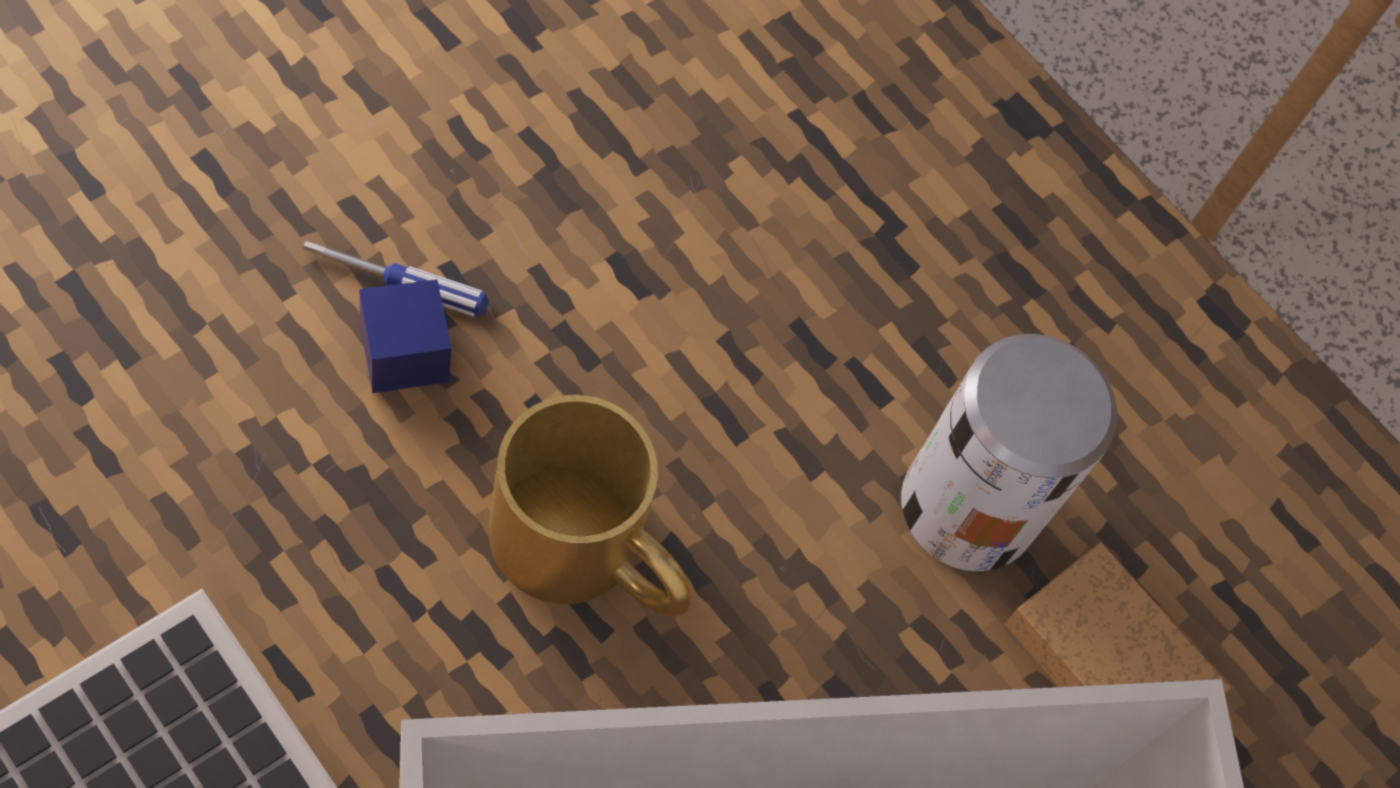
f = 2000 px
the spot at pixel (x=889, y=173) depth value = 102 centimetres
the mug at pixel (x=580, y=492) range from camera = 91 centimetres
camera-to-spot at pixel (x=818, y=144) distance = 102 centimetres
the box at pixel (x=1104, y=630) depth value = 90 centimetres
